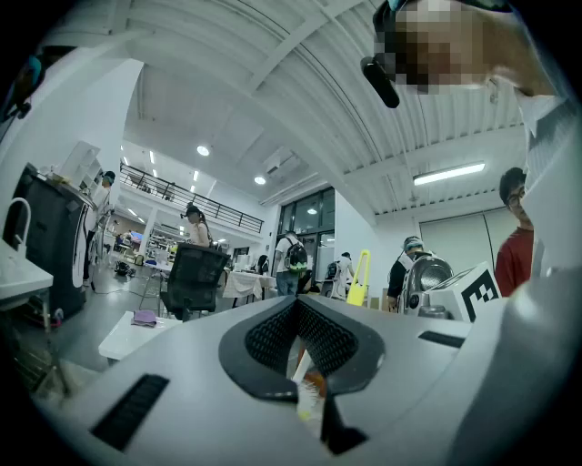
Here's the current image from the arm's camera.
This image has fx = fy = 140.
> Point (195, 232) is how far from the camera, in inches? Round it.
It's roughly 61 in from the lens.
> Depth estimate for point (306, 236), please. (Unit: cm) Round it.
Approximately 560 cm.
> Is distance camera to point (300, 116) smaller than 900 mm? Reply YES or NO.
NO
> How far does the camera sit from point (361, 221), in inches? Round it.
149 in from the camera.
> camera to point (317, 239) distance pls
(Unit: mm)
Close to 5113 mm.
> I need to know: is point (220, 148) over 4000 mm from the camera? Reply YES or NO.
YES
